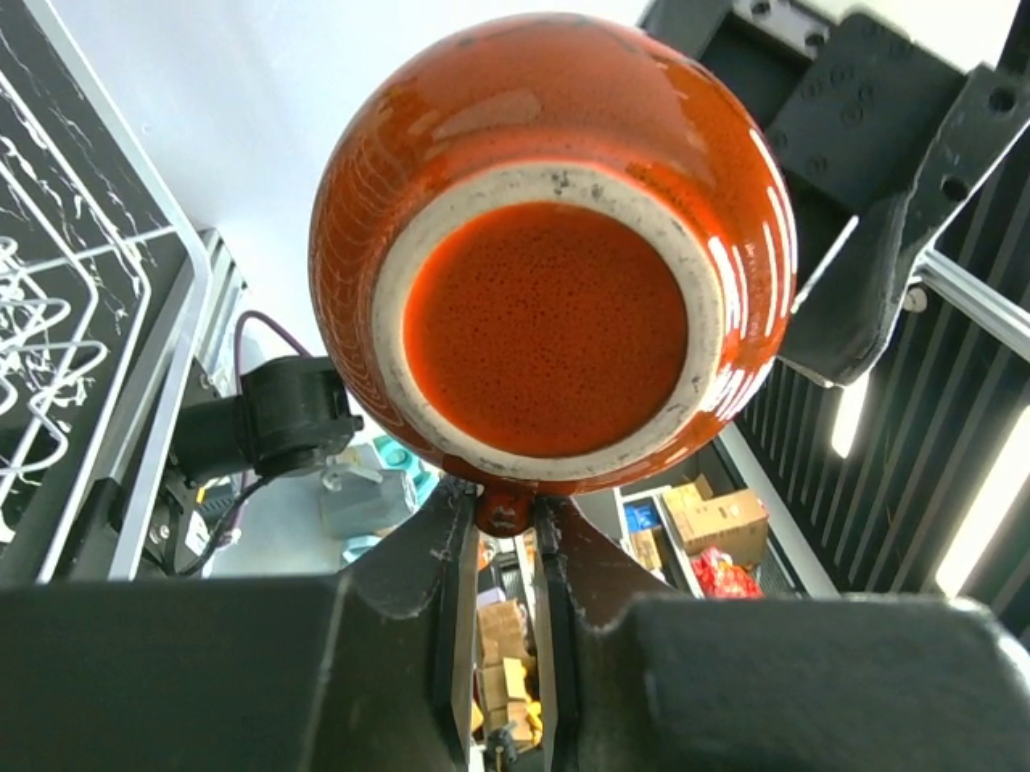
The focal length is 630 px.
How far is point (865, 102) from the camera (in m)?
0.19
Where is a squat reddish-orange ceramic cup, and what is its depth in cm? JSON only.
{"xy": [552, 229], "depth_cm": 8.6}
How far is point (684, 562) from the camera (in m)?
3.89
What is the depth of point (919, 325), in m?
2.72
